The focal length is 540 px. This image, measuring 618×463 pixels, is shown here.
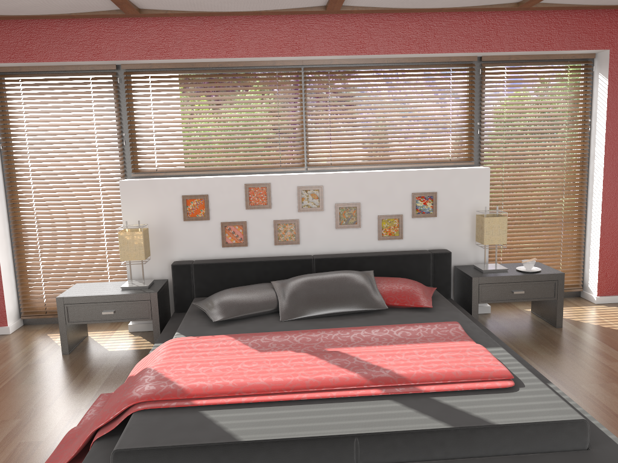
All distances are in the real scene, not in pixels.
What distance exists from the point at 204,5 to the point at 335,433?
2.77 meters

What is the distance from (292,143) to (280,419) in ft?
8.82

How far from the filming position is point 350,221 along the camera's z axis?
4.25 metres

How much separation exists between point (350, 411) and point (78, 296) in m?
2.38

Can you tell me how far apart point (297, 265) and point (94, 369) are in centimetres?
158

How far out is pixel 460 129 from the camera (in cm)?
448

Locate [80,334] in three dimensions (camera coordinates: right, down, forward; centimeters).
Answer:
(-173, 78, 404)

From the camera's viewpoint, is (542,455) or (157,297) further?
(157,297)

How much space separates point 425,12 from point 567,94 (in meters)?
1.45

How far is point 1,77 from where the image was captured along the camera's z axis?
4167 mm

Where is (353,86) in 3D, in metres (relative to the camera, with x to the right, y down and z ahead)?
(0.36, -1.18, 4.36)

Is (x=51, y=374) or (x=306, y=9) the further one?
(x=306, y=9)

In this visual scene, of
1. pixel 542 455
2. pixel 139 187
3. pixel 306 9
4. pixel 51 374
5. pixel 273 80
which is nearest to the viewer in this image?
pixel 542 455

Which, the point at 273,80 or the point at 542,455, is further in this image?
the point at 273,80

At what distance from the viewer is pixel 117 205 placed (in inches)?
173

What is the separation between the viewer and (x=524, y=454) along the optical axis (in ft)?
6.90

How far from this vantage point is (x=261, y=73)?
14.2 ft

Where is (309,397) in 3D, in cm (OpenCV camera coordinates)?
(0, 72, 232)

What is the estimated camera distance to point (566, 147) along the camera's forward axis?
456cm

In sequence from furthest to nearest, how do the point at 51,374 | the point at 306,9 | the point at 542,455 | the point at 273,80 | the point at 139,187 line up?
1. the point at 273,80
2. the point at 139,187
3. the point at 306,9
4. the point at 51,374
5. the point at 542,455

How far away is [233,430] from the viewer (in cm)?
211

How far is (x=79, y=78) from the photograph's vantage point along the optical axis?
4230 mm

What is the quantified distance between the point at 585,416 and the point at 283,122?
3.01m
